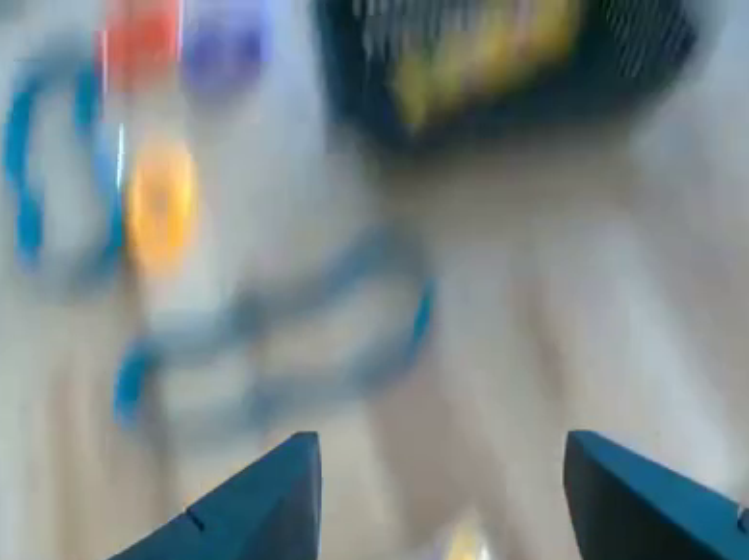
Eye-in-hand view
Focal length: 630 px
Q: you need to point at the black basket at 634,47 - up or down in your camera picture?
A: up
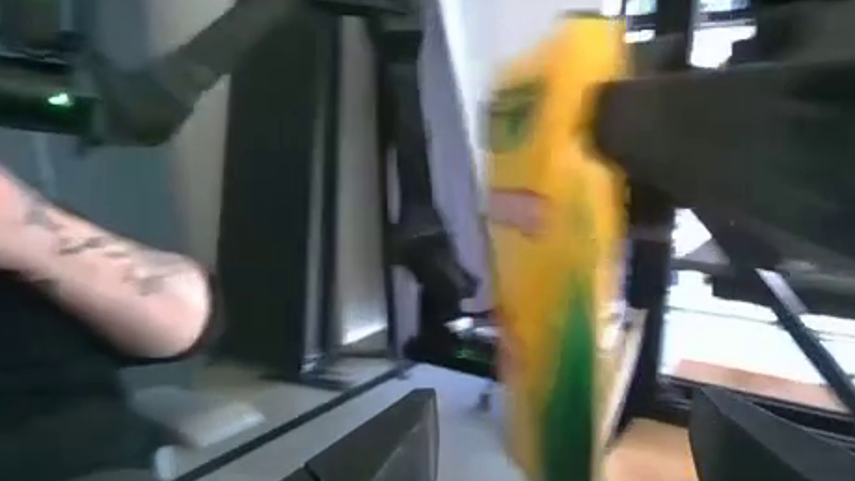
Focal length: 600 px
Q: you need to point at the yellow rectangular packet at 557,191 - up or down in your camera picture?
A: up
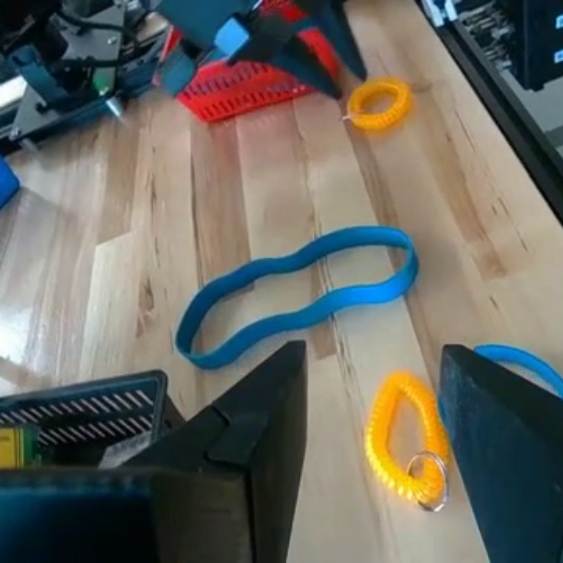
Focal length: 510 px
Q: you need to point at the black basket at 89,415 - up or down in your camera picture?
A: down
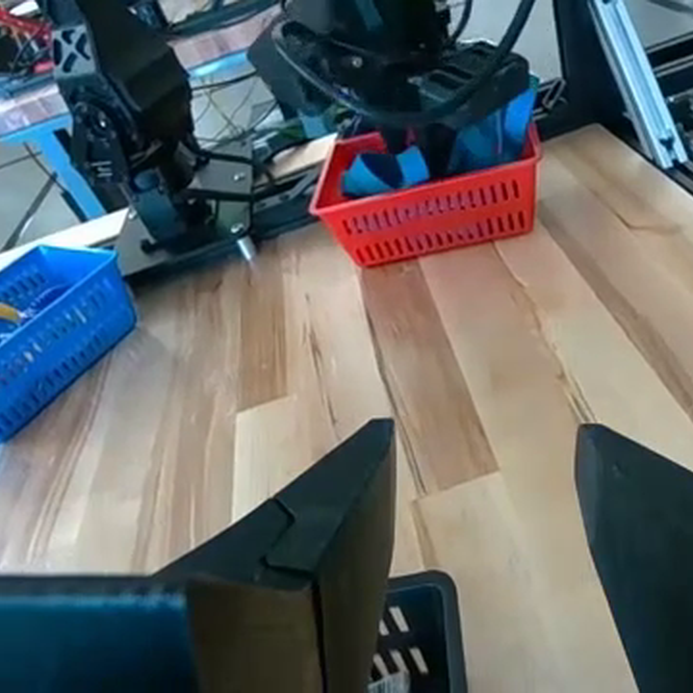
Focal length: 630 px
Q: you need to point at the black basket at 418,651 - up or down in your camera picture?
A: down
